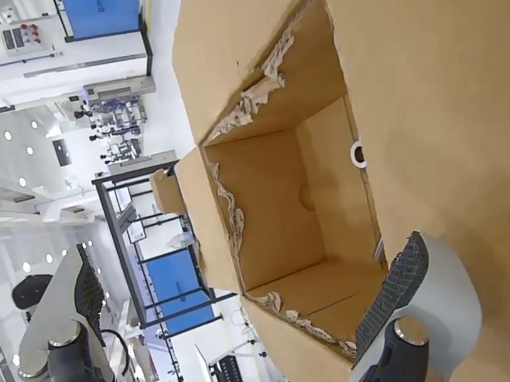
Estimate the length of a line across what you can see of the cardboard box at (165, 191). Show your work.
Real span ~ 23.1 cm
Opposite edges: (159, 170), (173, 213)
Apparent span = sqrt((173 - 159)**2 + (213 - 170)**2) = 45 px
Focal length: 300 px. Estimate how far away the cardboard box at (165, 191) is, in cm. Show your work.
Depth = focal length * real span / apparent span = 300 * 23.1 / 45 = 154.0 cm
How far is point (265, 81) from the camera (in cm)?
24.8
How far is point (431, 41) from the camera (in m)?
0.106
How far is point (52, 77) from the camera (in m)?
3.810
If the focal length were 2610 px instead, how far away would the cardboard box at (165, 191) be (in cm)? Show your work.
Depth = focal length * real span / apparent span = 2610 * 23.1 / 45 = 1339.8 cm
